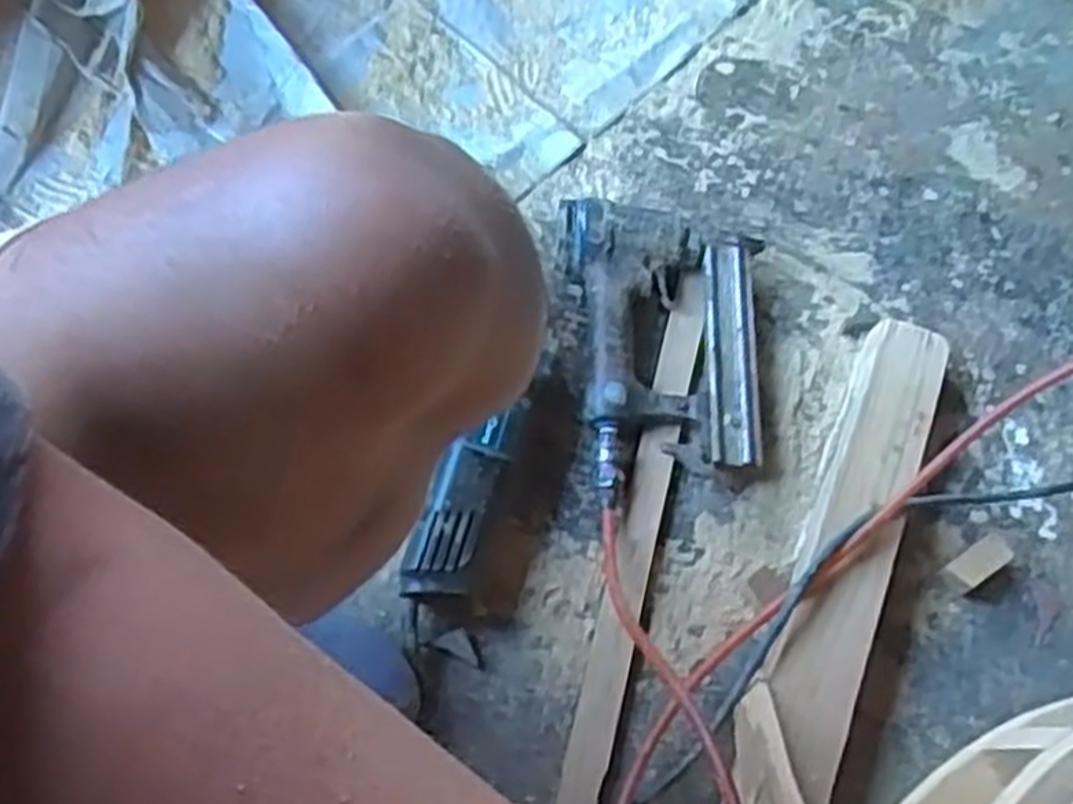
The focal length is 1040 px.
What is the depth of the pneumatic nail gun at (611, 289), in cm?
81.7
